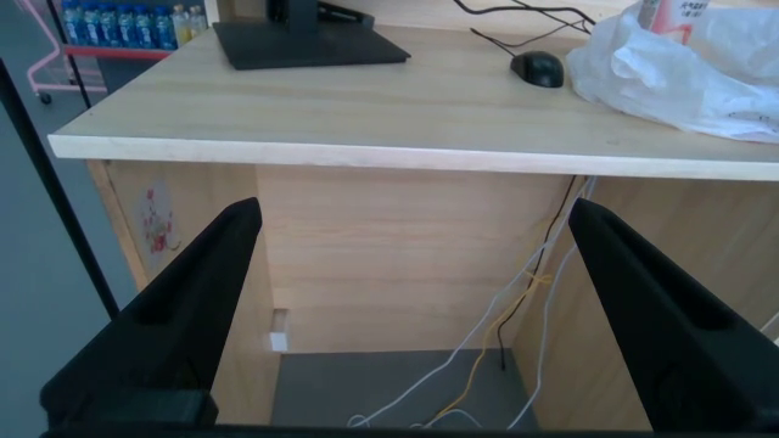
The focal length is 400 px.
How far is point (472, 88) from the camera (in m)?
0.46
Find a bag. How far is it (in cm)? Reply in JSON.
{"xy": [683, 73], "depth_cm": 35.8}
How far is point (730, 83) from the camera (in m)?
0.34
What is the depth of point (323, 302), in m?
1.10
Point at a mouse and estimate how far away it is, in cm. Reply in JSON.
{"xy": [539, 69], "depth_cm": 49.1}
